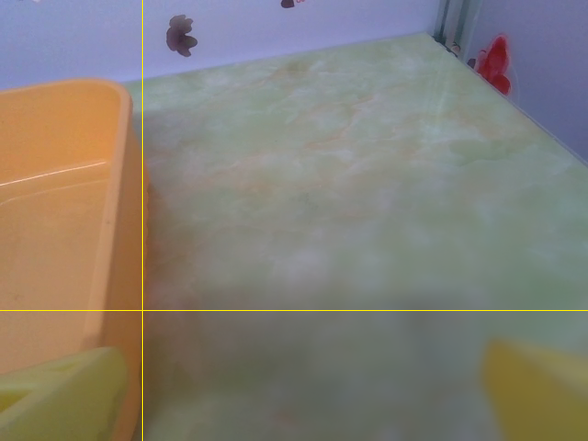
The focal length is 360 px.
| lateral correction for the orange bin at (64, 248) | left |
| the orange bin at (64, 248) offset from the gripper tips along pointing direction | 12 cm |
